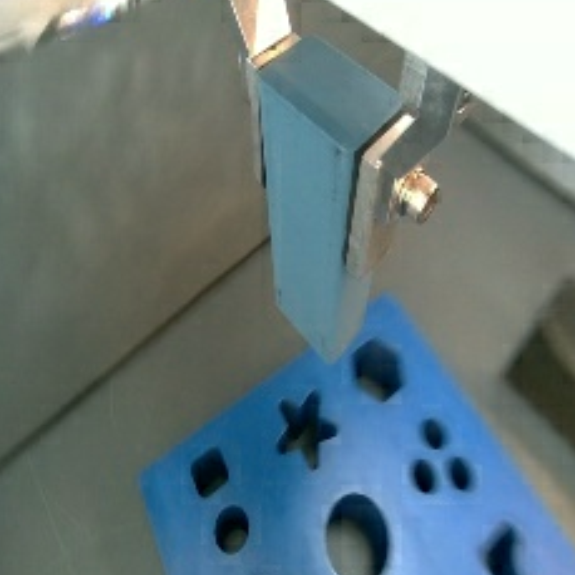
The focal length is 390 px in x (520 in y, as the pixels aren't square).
what's the gap in depth from point (279,443) to point (500,307)
Answer:
by 11.8 cm
Quick one: depth of point (425,505)?
Answer:
It's about 26.4 cm away.
I want to know how far point (84,212) is from the camera.
Answer:
Somewhere near 33.7 cm.
What's nearer the camera in this picture, point (307,478) or point (254,259)?
Answer:
Point (307,478) is closest.
